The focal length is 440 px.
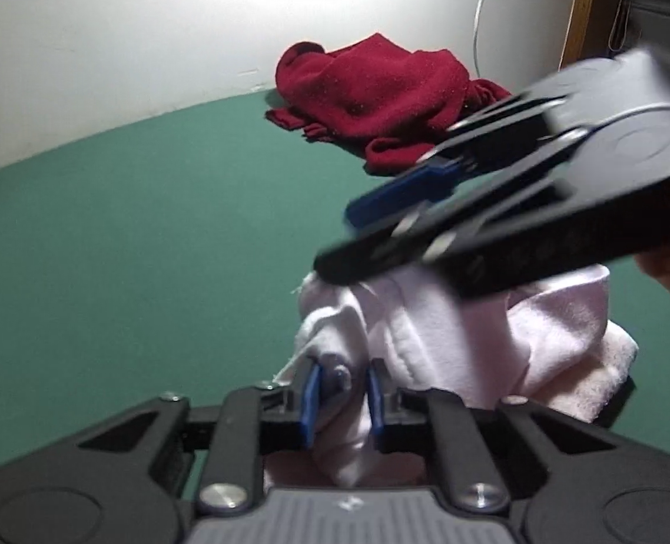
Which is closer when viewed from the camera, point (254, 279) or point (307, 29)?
point (254, 279)

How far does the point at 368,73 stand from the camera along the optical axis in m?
0.50

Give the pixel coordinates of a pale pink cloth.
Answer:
(459, 334)

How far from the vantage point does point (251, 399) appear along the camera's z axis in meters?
0.10

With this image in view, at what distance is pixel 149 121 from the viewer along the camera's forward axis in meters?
0.55

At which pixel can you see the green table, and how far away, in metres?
[106, 252], 0.334 metres

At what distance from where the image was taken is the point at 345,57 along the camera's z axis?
514 millimetres

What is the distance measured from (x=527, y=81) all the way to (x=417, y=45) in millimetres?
579

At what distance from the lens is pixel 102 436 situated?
73 millimetres

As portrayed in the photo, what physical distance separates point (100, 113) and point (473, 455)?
24.65 inches

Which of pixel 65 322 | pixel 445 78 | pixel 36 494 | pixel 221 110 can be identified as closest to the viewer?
pixel 36 494

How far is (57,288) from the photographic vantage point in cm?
29.8

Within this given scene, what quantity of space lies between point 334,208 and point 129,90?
0.37 metres

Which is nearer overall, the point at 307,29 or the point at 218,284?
the point at 218,284

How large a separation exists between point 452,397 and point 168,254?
292 mm

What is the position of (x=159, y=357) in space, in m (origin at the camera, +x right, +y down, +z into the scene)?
(-0.112, 0.055, 0.260)

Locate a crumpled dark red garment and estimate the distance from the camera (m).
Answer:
[377, 110], 0.492 m

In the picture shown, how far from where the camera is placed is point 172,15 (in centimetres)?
50.7

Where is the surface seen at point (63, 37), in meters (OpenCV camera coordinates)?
(-0.356, -0.298, 0.425)

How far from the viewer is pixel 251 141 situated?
1.664 ft
